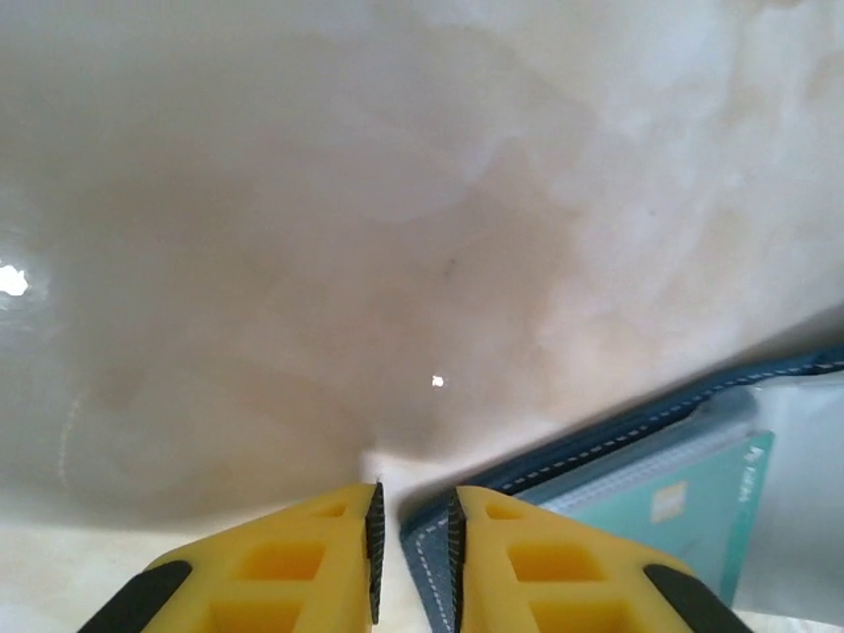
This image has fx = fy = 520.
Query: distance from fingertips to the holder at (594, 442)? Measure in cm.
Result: 4.2 cm
